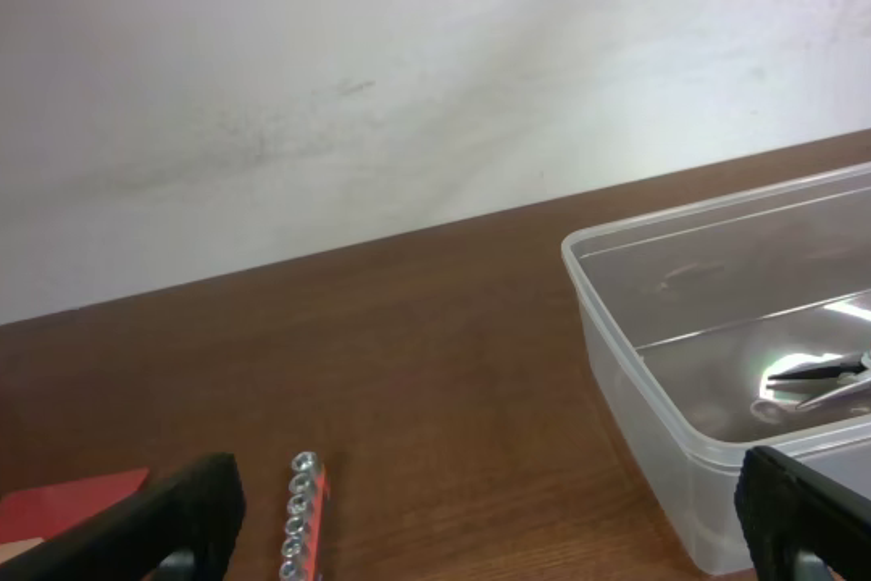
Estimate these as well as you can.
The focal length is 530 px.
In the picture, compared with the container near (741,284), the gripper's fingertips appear lower.
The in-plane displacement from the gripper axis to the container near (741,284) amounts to 17.0 cm to the right and 8.2 cm down.
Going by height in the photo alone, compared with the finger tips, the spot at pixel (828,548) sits lower.
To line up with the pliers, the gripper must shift right.
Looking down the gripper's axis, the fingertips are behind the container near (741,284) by 25.4 cm.
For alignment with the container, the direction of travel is right.
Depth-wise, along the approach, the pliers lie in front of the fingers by 19.0 cm.
